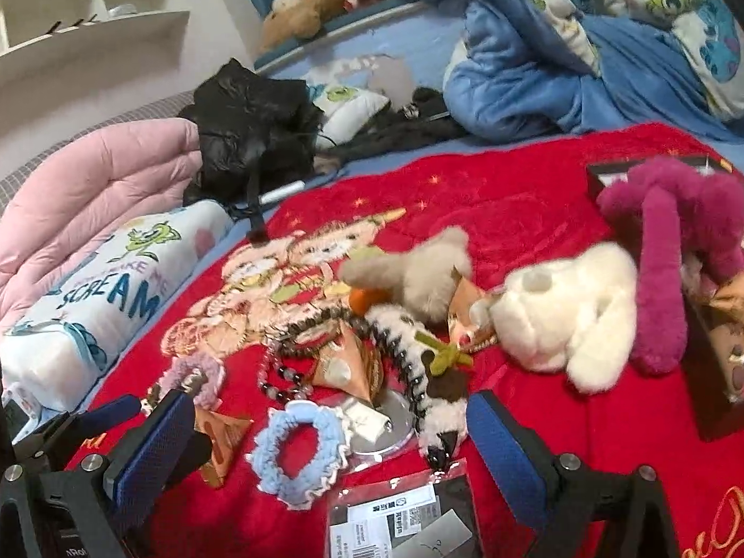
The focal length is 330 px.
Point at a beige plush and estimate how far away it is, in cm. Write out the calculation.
Position in the image: (417, 278)
Opposite edges: (401, 253), (423, 321)
Apparent size = √((423 − 401)² + (321 − 253)²) = 71 px
Physical size ≈ 4.9 cm
Distance = focal length × physical size / apparent size = 330 × 4.9 / 71 = 22.8 cm
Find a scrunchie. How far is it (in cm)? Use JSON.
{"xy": [318, 476], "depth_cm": 15.2}
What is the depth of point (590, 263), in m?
0.147
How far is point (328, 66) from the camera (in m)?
1.067
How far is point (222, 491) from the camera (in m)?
0.177
